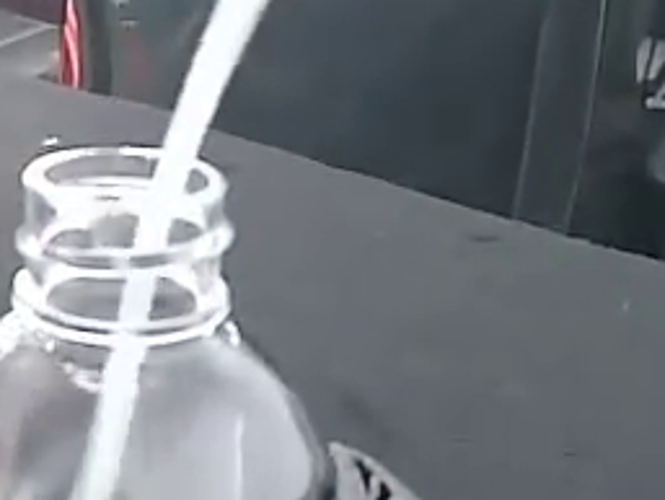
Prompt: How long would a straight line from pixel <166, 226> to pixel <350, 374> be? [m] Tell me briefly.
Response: Pixel <166, 226> and pixel <350, 374> are 0.25 meters apart.

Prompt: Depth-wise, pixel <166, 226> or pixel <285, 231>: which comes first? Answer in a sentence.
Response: When pixel <166, 226> and pixel <285, 231> are compared by distance to the camera, the closer is pixel <166, 226>.

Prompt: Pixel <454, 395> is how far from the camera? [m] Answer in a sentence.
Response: By my estimate, pixel <454, 395> is 0.35 meters from the camera.

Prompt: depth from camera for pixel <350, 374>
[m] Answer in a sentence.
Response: By my estimate, pixel <350, 374> is 0.35 meters from the camera.

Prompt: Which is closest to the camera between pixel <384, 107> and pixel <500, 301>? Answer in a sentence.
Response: When pixel <384, 107> and pixel <500, 301> are compared by distance to the camera, the closer is pixel <500, 301>.

